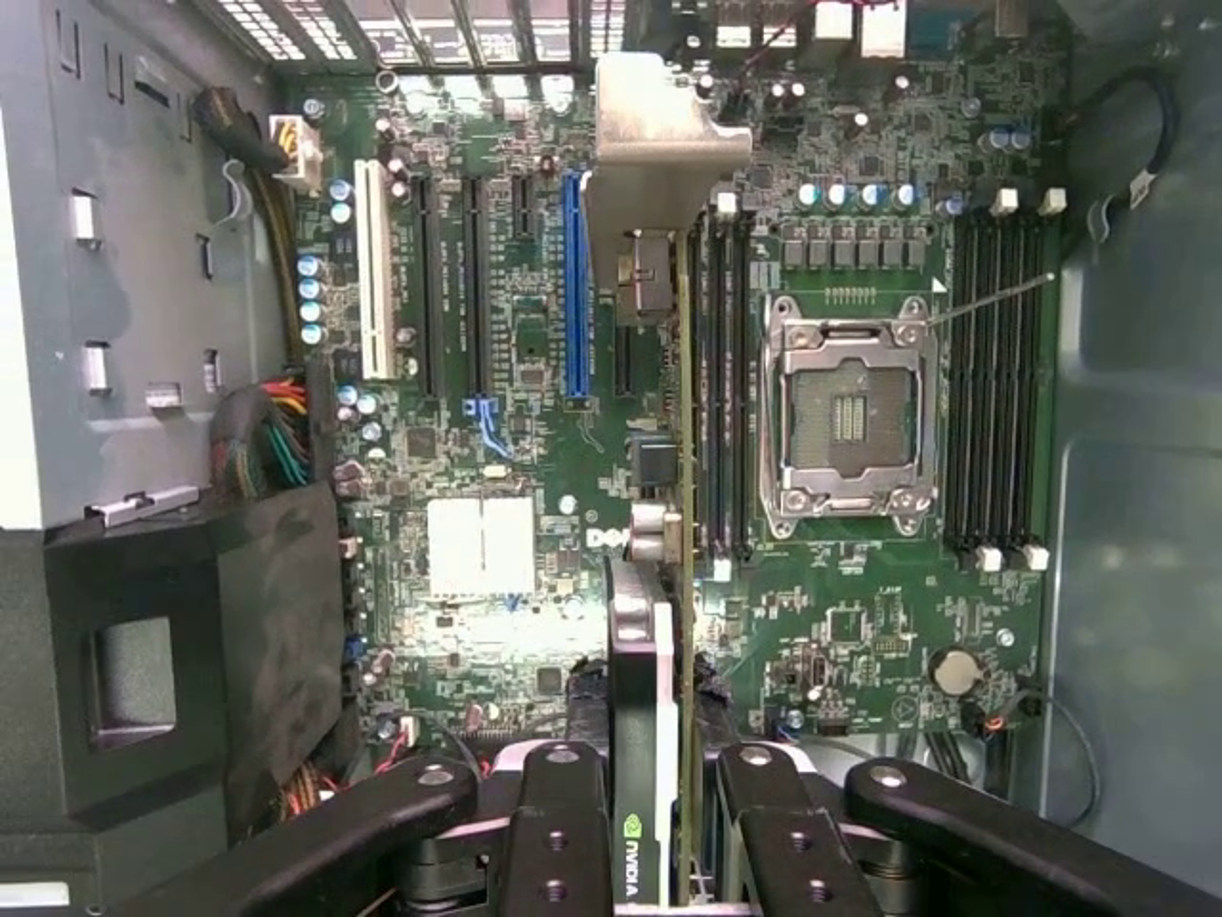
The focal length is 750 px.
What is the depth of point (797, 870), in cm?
7.7
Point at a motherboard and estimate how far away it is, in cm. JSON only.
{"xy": [871, 421], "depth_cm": 32.1}
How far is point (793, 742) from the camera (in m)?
0.321
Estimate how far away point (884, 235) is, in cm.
31.4
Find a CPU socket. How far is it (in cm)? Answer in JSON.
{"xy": [846, 383], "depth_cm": 31.9}
